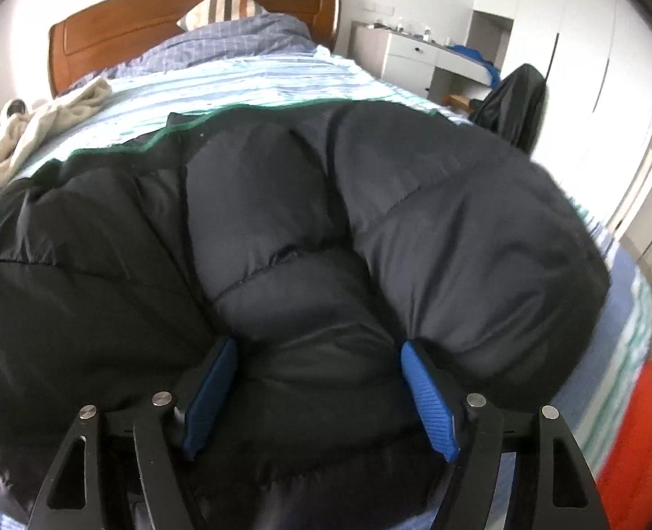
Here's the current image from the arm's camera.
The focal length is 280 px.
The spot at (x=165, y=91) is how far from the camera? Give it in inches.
21.9in.
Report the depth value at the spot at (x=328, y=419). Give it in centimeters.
8.2cm.
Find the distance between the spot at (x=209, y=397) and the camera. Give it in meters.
0.073m.
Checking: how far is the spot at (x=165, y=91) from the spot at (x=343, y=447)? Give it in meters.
0.848m.
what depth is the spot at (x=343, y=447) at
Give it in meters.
0.075m.
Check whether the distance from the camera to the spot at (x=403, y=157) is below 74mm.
No.
